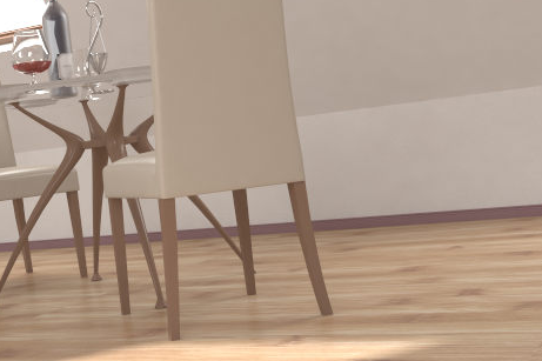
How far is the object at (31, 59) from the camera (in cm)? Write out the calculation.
Endpoints: (33, 29), (33, 82)
Physical span: about 17.7 cm
Apparent span = 82 - 29 = 53 px
Focal length: about 1040 px
Depth = focal length * physical span / apparent span = 1040 * 17.7 / 53 = 347.3 cm
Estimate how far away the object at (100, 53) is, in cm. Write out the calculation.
Endpoints: (94, 1), (96, 74)
Physical span: about 27.1 cm
Apparent span = sqrt((96 - 94)^2 + (74 - 1)^2) = 73 px
Depth = focal length * physical span / apparent span = 1040 * 27.1 / 73 = 386.1 cm
